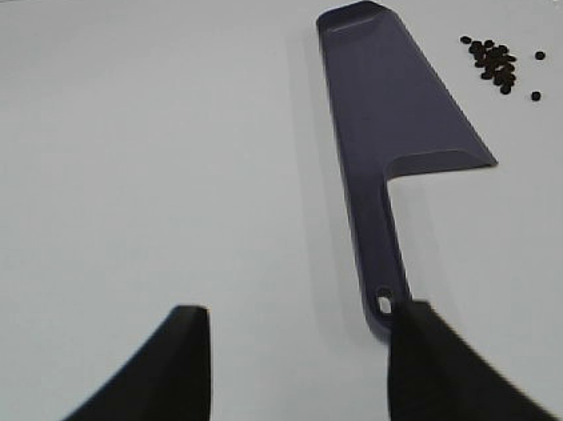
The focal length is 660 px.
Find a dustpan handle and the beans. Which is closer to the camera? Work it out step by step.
Dustpan handle: pixel (384, 273), depth: about 34.8 cm
Beans: pixel (495, 61), depth: about 44.6 cm
Compare the depths: 34.8 < 44.6
Closer to the camera: dustpan handle
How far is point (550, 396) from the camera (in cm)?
30.5
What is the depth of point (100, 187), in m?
0.41
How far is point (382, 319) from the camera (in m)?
0.33
